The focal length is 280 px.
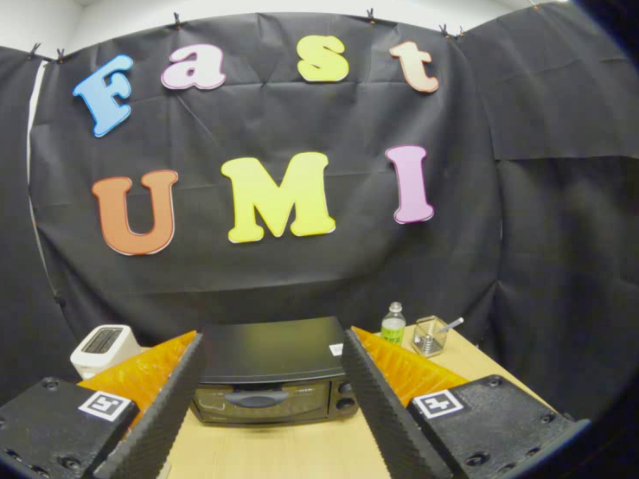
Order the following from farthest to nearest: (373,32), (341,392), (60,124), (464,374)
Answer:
(373,32) → (60,124) → (464,374) → (341,392)

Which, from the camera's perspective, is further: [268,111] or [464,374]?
[268,111]

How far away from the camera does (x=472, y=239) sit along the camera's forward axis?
1.01 metres

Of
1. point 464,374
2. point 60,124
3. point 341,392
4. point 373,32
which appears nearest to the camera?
point 341,392

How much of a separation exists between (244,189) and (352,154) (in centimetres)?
38.9

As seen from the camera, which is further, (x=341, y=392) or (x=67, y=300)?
(x=67, y=300)

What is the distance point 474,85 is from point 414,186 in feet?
2.35

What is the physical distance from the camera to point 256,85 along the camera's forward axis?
0.83 meters

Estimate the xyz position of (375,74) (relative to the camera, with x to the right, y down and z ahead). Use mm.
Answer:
(251, -730, 921)

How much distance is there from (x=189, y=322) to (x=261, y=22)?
53.28 inches

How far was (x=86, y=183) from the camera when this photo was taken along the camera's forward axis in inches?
28.04

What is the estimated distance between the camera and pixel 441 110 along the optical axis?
3.113 feet

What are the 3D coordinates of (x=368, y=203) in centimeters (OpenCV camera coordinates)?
(16.6, -13.5, 92.8)

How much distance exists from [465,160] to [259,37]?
3.201 ft

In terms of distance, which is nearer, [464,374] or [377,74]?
[464,374]

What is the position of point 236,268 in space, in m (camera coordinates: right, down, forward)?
(-0.256, 0.105, 0.850)

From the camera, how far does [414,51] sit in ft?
3.06

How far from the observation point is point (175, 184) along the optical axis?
0.80 meters

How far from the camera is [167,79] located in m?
0.75

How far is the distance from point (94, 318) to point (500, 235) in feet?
5.38

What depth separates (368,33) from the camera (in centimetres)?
90.3

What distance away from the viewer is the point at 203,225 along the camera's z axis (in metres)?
0.82

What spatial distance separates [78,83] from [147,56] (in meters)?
0.33
